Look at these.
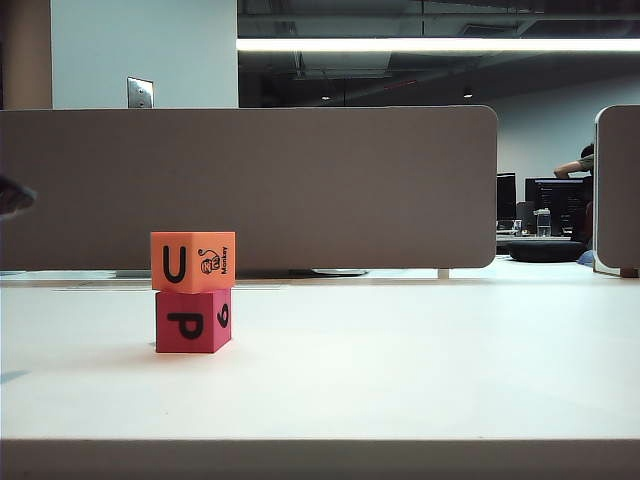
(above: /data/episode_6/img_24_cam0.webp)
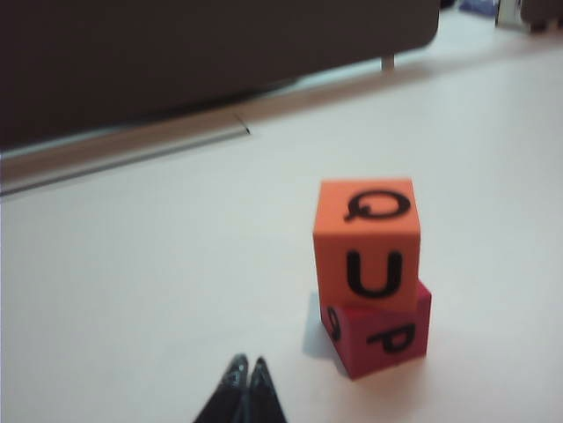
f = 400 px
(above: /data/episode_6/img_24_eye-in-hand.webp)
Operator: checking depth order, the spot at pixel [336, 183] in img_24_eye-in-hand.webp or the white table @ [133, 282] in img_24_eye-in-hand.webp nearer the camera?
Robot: the spot at pixel [336, 183] in img_24_eye-in-hand.webp
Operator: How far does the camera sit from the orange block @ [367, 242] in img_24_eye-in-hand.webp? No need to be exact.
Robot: approximately 8 inches
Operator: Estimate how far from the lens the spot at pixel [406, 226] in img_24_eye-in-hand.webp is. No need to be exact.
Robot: approximately 8 inches
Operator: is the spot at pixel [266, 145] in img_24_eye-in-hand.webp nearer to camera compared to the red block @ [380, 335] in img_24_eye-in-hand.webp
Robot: no
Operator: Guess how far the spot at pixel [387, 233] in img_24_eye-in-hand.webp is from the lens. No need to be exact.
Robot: approximately 8 inches
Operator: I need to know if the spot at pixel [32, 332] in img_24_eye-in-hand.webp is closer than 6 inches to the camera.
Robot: no
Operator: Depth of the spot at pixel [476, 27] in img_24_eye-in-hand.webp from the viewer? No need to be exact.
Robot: approximately 39 inches
